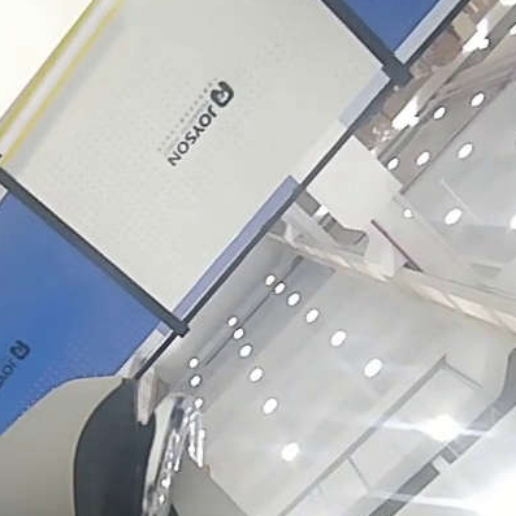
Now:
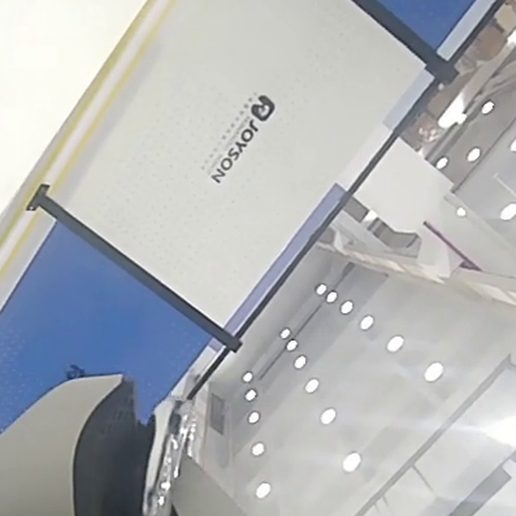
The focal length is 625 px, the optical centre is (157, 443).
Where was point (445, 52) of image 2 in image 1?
[402, 54]
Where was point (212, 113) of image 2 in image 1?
[171, 95]
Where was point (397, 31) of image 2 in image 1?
[357, 29]
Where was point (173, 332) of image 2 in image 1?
[121, 313]
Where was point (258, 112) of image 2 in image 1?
[217, 97]
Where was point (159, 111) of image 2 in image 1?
[118, 88]
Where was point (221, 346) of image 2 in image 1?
[169, 330]
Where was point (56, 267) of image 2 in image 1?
[5, 239]
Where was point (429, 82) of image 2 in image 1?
[385, 83]
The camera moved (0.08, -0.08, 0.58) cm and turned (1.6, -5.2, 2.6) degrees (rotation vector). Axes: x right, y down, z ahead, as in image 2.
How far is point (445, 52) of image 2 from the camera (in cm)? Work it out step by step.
In image 1: (402, 54)
Lens distortion: too large to triangulate
Estimated depth ≈ 247.5 cm
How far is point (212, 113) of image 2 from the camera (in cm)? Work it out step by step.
In image 1: (171, 95)
Lens distortion: too large to triangulate
Estimated depth ≈ 271.2 cm
